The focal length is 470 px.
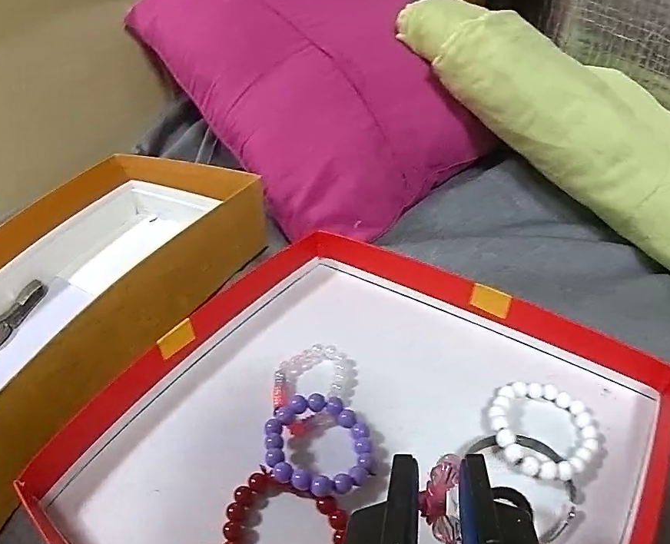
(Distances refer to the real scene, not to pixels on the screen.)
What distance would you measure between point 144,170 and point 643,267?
483mm

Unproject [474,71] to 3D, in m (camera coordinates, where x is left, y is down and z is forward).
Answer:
(-0.118, -0.189, 0.394)

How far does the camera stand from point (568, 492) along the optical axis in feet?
0.62

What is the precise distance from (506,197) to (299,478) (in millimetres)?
357

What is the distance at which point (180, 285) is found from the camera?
11.95 inches

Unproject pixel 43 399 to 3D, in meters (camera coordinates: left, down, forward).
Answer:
(0.162, 0.059, 0.214)

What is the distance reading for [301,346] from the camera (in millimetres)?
284

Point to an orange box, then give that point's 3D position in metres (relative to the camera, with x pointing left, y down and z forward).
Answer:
(71, 350), at (0.148, 0.036, 0.229)

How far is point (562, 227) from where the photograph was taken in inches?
16.52

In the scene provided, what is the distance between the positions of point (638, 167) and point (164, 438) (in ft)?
1.39

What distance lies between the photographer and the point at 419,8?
421 millimetres

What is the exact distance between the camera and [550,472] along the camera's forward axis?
0.19m

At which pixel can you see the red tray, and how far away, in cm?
[485,296], 28.2 cm

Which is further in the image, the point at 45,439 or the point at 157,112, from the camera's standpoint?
the point at 157,112

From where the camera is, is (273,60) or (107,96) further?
(107,96)

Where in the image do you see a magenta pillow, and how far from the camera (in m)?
(309, 97), 0.394 m

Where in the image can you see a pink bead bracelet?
(443, 512)

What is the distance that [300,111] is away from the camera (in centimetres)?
39.0

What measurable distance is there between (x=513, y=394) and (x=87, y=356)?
0.787 ft

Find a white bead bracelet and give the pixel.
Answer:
(543, 427)

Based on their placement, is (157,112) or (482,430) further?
(157,112)

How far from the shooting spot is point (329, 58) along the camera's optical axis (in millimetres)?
411
